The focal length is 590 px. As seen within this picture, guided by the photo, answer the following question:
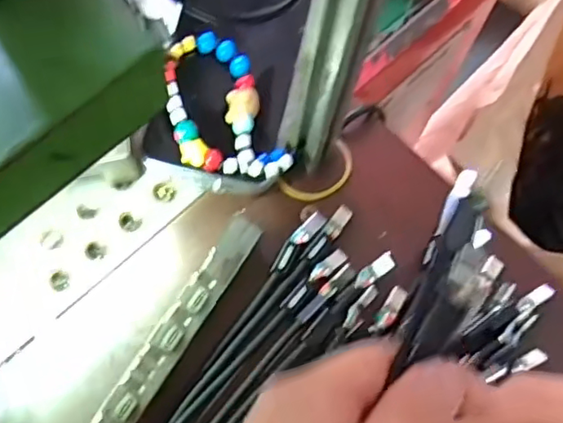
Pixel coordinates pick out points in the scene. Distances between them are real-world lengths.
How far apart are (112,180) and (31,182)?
0.393 feet

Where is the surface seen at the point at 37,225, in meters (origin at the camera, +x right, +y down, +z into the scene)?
(-0.130, 0.008, 0.306)

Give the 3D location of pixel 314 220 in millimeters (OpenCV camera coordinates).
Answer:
(17, 5, 312)

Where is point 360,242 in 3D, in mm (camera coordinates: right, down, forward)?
(41, 17, 315)

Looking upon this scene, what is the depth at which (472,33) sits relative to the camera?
1.758 feet

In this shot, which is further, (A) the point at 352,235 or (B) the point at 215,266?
(A) the point at 352,235

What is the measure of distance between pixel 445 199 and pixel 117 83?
19.9cm

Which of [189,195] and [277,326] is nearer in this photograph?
[277,326]

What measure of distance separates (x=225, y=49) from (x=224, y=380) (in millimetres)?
177

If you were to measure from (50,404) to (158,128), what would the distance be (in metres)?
0.163

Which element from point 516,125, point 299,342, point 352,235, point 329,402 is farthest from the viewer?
point 516,125

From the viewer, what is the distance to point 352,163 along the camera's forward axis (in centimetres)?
33.4

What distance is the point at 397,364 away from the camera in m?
0.198

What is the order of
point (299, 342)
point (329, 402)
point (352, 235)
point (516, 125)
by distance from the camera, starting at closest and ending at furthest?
1. point (329, 402)
2. point (299, 342)
3. point (352, 235)
4. point (516, 125)

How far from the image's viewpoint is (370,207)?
32.6cm

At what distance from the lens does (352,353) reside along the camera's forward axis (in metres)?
0.201

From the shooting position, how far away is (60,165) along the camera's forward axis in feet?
0.664

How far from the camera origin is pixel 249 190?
0.321m

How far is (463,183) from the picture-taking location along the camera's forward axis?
0.328 metres

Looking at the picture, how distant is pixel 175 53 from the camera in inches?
12.99

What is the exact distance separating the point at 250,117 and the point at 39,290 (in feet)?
0.466

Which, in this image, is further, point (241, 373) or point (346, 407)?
point (241, 373)
